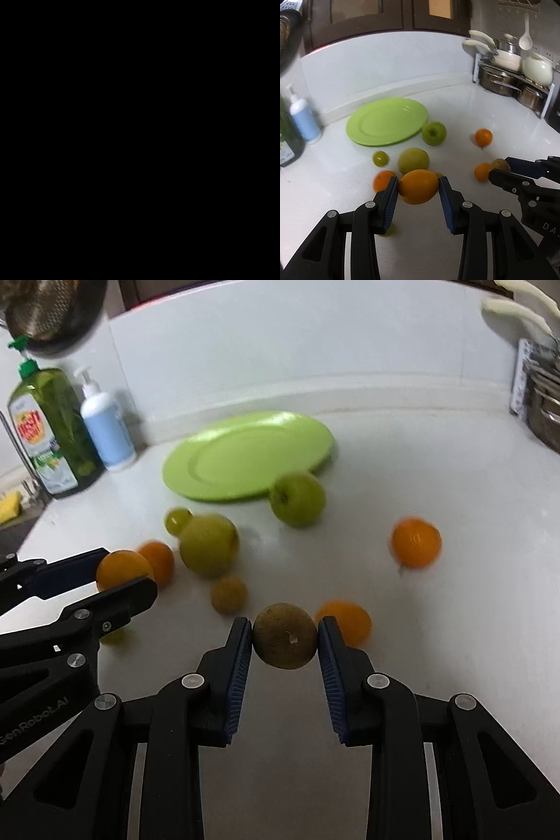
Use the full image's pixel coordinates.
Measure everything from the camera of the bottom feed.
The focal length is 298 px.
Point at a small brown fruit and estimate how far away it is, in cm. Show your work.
Pixel: (228, 594)
Opposite edges: (211, 602), (247, 588)
Apparent size = √((247 - 211)² + (602 - 588)²) = 39 px
Actual size ≈ 2.8 cm
Distance from the camera = focal length × actual size / apparent size = 298 × 2.8 / 39 = 21.4 cm
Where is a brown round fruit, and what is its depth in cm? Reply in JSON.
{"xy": [284, 635], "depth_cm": 11.0}
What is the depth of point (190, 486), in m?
0.32
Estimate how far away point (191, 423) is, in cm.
45.2
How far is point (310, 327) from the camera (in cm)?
35.9
